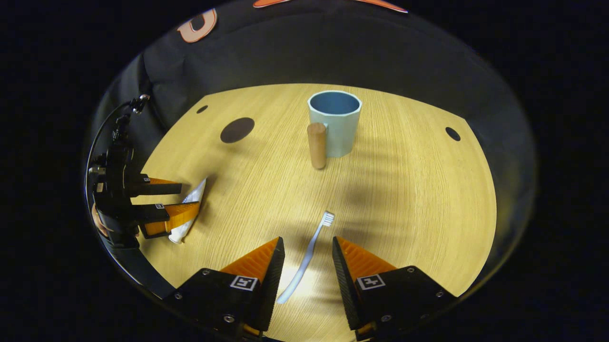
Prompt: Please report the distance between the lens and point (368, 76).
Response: 0.341 metres

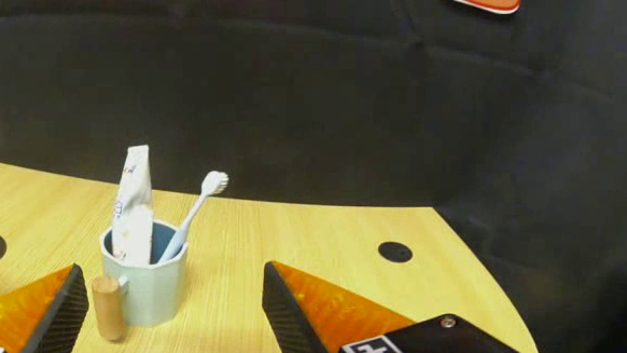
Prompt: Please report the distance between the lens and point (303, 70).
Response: 0.445 metres

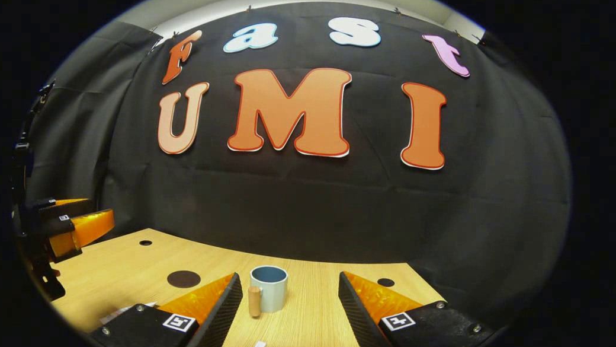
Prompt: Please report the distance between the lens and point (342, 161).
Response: 0.554 metres

